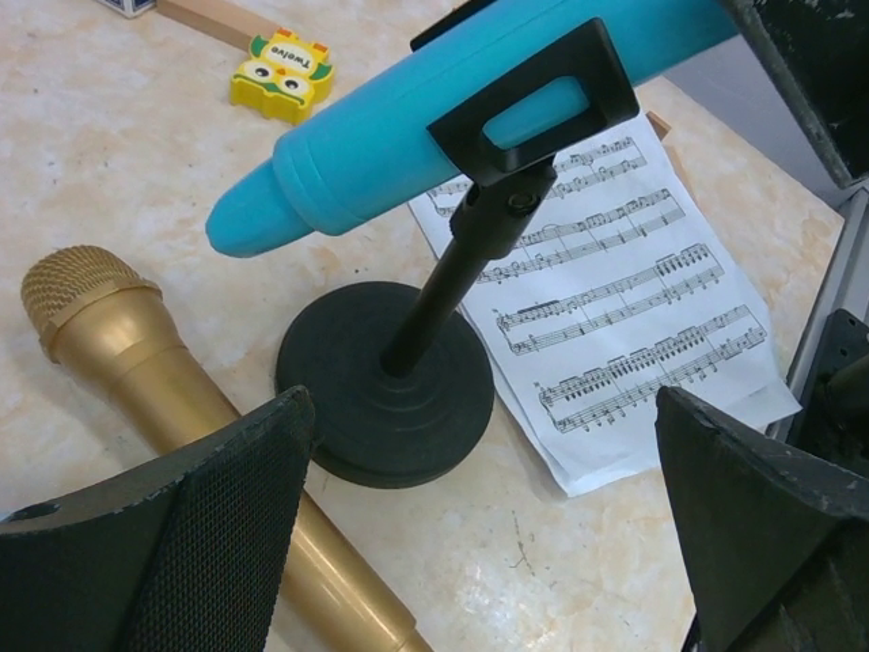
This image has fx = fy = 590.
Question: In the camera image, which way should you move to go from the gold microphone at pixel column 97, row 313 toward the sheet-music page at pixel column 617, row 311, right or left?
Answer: Right

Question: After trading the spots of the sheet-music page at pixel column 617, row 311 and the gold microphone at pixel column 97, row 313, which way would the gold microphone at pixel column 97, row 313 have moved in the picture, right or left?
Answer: Right

